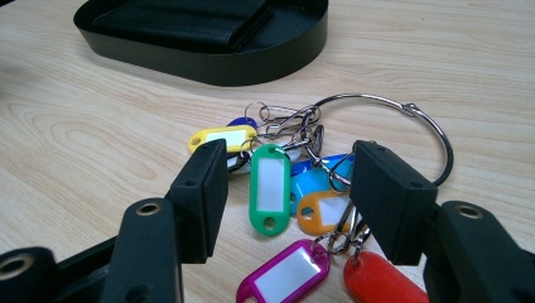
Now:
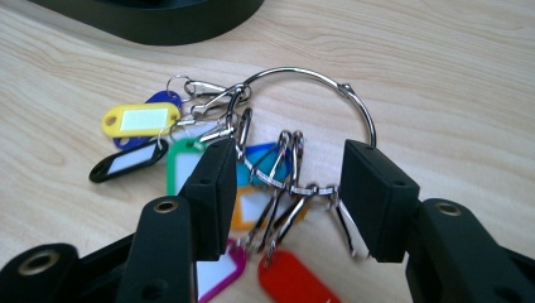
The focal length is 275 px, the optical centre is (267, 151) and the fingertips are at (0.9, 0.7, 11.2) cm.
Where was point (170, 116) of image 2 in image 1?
[248, 135]
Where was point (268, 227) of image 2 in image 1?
[352, 230]
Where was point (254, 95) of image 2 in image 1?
[322, 118]
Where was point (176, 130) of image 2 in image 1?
[255, 145]
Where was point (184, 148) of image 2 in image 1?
[267, 154]
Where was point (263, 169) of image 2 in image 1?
[341, 174]
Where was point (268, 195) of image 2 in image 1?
[345, 198]
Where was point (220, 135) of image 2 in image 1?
[296, 145]
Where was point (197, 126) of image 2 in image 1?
[273, 142]
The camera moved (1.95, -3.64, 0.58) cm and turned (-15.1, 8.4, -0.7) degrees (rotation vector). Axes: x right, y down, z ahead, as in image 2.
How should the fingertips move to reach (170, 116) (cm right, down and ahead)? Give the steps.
Match in image 1: (248, 135)
Lens distortion: small
Corrected for the turn = (248, 135) rotated by (15.1, -8.4, 0.7) degrees = (205, 57)
Shift in y = 57 − 116 = -59 px
Pixels from centre = 57 − 151 = -94 px
Depth = (focal length × move down − pixels from centre × move ahead) / shift = (275 × (-3.64) − (-94) × 0.58) / (-59) = (-1001 − (-54.52)) / (-59) = -946.48 / (-59) = 16.0 cm
Right of the camera = (x − centre x) × depth / focal length = (170 − 267) × 16.0 / 275 = -5.6 cm
Down from the camera = (y − centre y) × depth / focal length = (116 − 151) × 16.0 / 275 = -2.0 cm
Offset = (right, down, depth) − fingertips = (-5.6, -2.0, 16.0) − (0.9, 0.7, 11.2) = (-6.5, -2.7, 4.8) cm
Would the fingertips close on that exact spot? no
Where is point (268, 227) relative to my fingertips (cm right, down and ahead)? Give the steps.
Match in image 1: (352, 230)
Lens distortion: small
Corrected for the turn = (352, 230) rotated by (15.1, -8.4, 0.7) degrees = (306, 155)
Shift in y = 155 − 227 = -72 px
Pixels from centre = 155 − 151 = 4 px
Depth = (focal length × move down − pixels from centre × move ahead) / shift = (275 × (-3.64) − 4 × 0.58) / (-72) = (-1001 − 2.32) / (-72) = -1003.32 / (-72) = 13.9 cm
Right of the camera = (x − centre x) × depth / focal length = (268 − 267) × 13.9 / 275 = 0.1 cm
Down from the camera = (y − centre y) × depth / focal length = (227 − 151) × 13.9 / 275 = 3.8 cm
Offset = (right, down, depth) − fingertips = (0.1, 3.8, 13.9) − (0.9, 0.7, 11.2) = (-0.8, 3.1, 2.7) cm
Would the fingertips close on that exact spot? no
